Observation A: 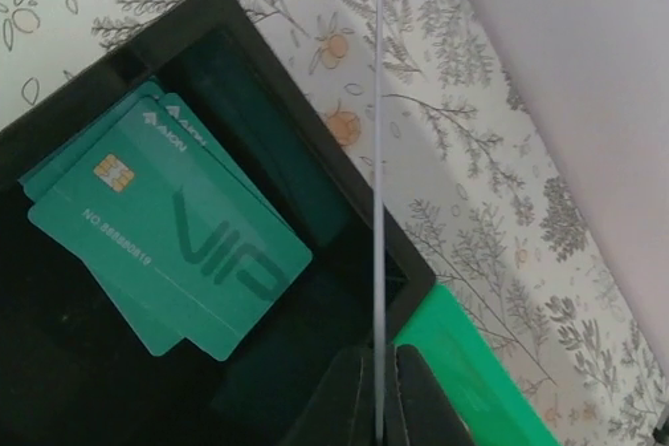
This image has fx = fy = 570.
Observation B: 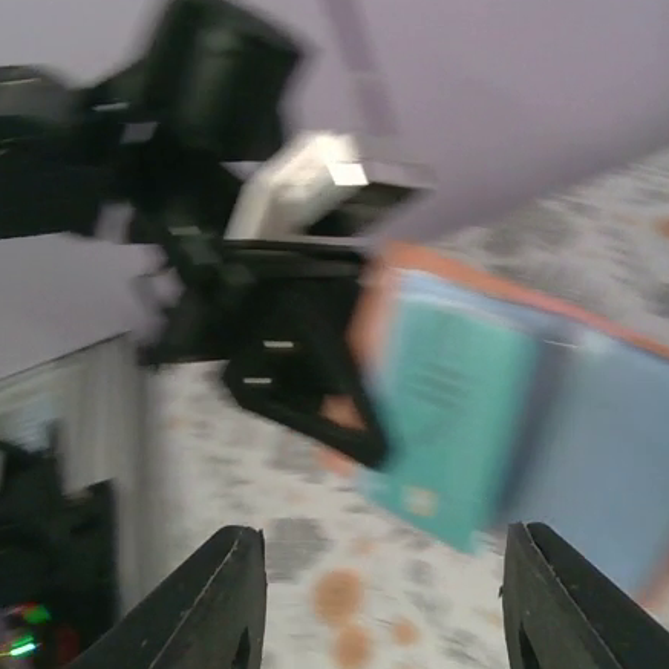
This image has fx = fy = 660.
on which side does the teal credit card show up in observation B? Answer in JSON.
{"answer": "right"}
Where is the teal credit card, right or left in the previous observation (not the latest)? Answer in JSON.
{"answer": "left"}
